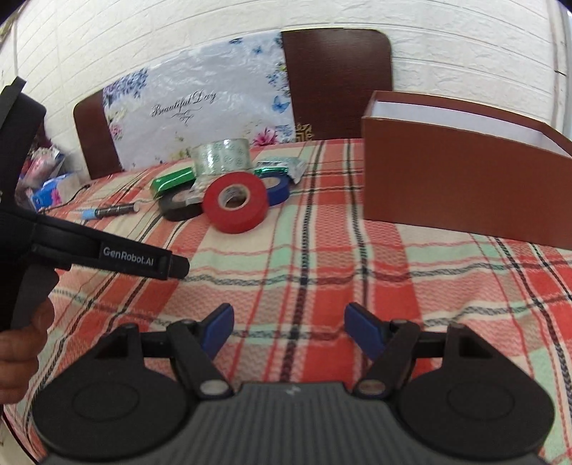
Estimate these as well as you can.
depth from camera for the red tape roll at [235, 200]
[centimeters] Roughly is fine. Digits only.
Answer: 28
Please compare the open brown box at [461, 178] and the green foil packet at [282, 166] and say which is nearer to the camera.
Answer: open brown box
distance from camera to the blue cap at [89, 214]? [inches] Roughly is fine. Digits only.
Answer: 14
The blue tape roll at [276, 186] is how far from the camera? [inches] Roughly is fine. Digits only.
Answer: 12
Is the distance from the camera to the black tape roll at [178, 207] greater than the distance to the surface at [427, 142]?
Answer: Yes.
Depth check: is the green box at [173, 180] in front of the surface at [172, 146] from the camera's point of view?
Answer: Yes.
